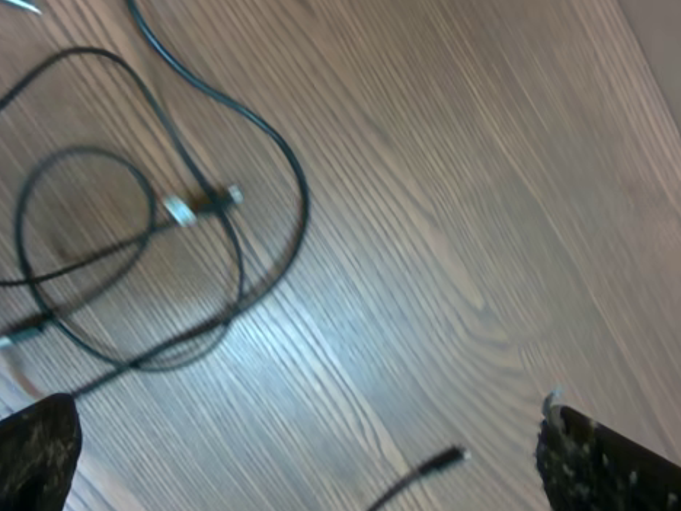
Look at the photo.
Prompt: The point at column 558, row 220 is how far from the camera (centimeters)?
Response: 40.5cm

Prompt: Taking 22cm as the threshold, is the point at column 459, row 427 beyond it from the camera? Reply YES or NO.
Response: YES

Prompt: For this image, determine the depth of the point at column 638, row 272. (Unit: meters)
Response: 0.434m

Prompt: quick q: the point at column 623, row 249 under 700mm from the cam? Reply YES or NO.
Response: YES

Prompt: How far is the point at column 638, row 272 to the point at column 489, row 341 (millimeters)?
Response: 164mm

